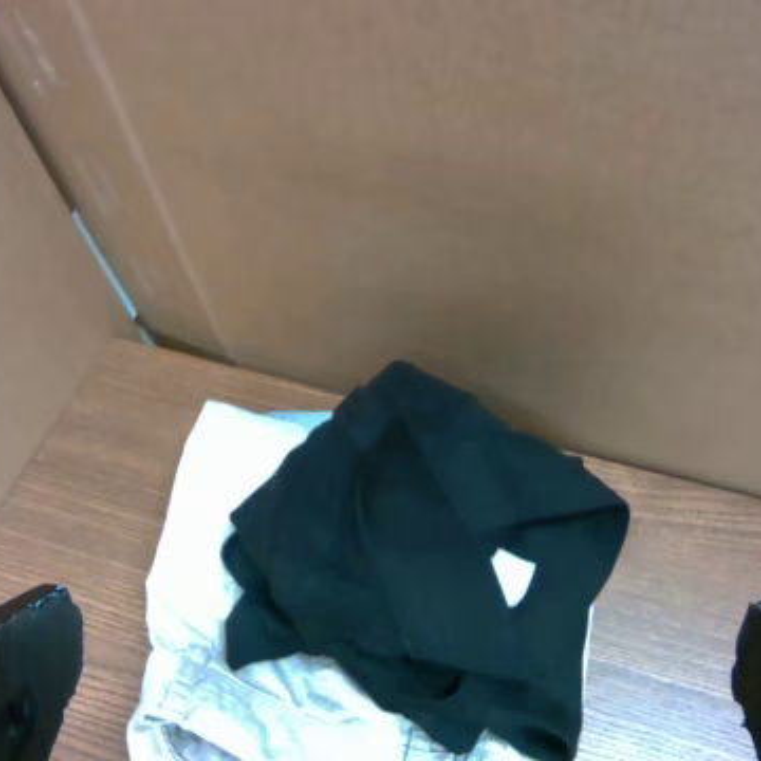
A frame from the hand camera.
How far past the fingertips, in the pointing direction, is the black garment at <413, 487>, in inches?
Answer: About 10.0 in, forward only.
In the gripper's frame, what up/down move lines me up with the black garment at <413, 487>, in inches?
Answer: Go 6.0 in down.
